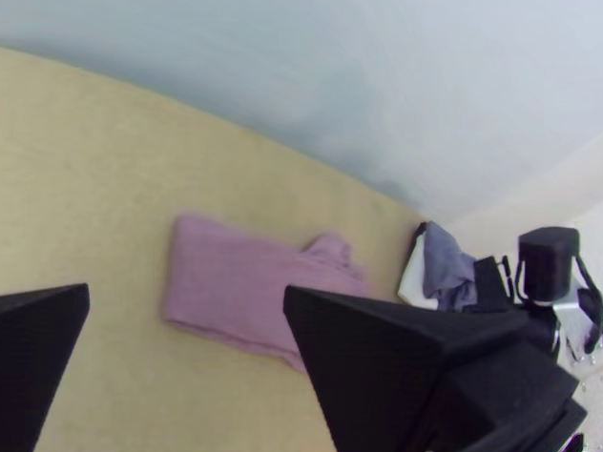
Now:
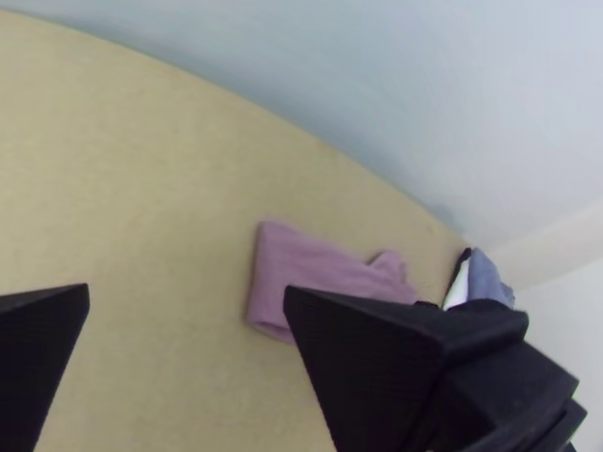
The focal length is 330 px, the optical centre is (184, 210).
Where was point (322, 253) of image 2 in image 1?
[248, 243]
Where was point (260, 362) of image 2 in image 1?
[188, 360]
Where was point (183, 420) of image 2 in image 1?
[112, 422]
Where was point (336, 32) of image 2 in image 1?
[244, 16]
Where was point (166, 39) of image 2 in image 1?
[76, 44]
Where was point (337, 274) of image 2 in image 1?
[268, 263]
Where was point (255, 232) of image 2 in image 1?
[171, 227]
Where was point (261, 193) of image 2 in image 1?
[177, 187]
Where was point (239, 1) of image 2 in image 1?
out of view
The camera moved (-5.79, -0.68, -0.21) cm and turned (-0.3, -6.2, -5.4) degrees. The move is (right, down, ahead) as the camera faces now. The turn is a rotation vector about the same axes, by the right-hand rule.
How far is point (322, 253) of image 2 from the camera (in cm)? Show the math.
Match in image 1: (248, 243)
Lens distortion: too large to triangulate
Depth by eye ≈ 39.5 cm
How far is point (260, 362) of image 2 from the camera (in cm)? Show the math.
Match in image 1: (188, 360)
Lens distortion: too large to triangulate
Depth by eye ≈ 31.8 cm
